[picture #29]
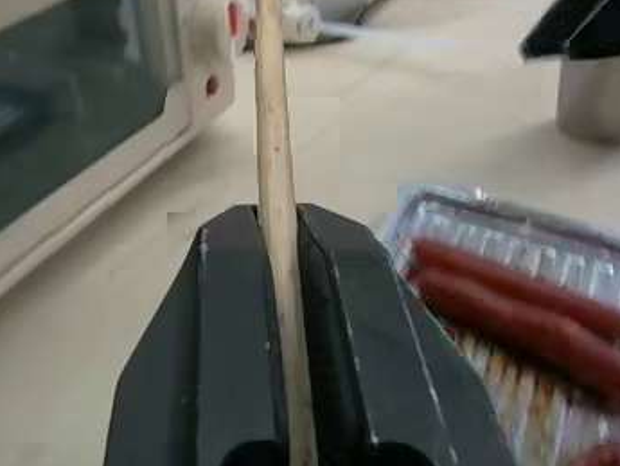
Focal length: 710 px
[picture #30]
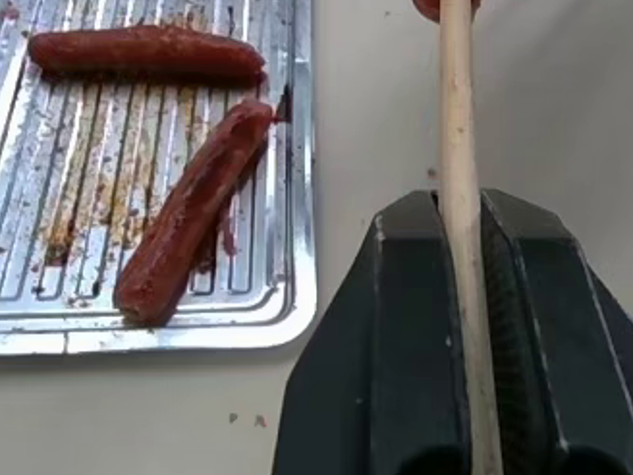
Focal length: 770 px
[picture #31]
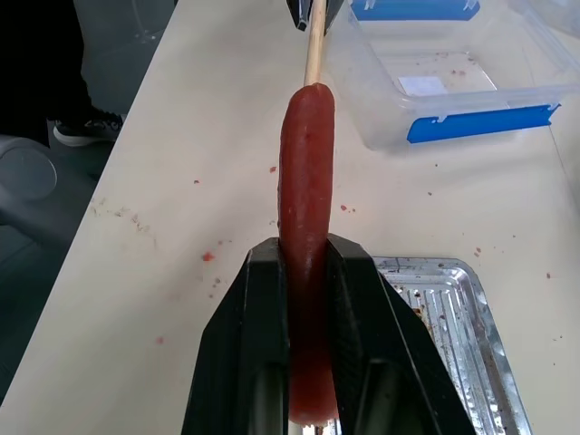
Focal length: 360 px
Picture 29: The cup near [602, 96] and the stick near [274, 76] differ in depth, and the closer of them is the stick.
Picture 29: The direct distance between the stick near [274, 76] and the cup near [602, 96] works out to 0.35 m.
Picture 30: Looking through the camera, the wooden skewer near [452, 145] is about 0.10 m away.
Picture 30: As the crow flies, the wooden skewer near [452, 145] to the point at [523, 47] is 0.24 m.
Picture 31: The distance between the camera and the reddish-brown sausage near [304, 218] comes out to 0.09 m.
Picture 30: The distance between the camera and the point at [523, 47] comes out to 0.32 m.
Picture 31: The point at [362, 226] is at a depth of 0.26 m.
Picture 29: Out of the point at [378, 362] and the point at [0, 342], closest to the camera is the point at [378, 362].
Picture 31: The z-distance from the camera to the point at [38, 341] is 0.19 m.
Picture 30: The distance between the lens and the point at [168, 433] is 0.23 m.
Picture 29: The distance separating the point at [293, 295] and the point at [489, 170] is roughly 0.35 m.
